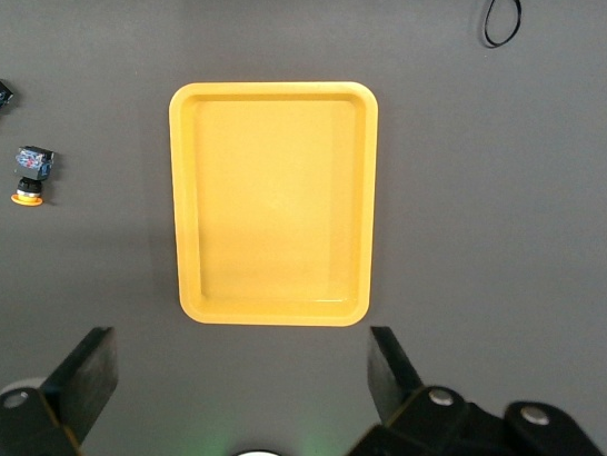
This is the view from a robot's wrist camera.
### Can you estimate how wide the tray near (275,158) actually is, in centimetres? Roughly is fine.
27 cm.

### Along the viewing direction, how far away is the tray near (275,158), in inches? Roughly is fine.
23 in.

